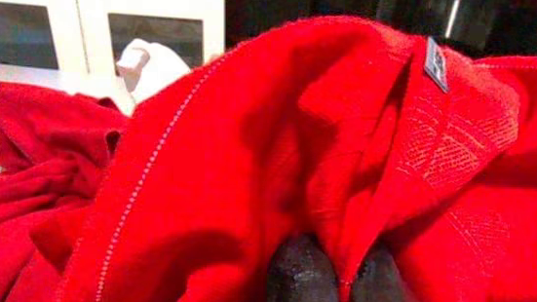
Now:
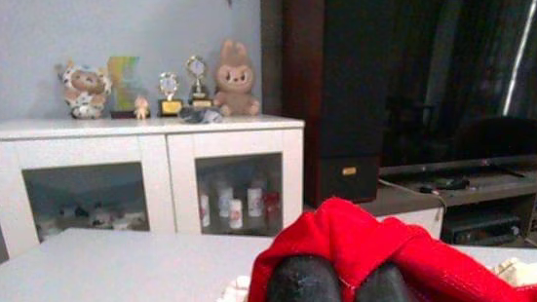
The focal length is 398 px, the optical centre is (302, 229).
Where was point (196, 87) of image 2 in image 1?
out of view
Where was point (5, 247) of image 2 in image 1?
out of view
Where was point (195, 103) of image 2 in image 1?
out of view
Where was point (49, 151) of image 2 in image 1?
out of view
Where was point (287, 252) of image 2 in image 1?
on the gripper
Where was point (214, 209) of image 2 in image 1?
hidden
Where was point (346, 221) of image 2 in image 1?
moved
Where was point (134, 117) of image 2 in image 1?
out of view
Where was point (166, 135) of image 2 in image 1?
out of view
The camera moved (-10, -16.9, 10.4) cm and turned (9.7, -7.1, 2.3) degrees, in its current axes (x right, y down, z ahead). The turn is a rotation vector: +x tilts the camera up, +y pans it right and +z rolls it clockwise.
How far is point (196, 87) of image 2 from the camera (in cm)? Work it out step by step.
Same point in image 1: out of view, so can't triangulate
Depth: about 126.8 cm
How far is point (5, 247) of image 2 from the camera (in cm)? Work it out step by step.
Same point in image 1: out of view, so can't triangulate
Depth: about 90.7 cm
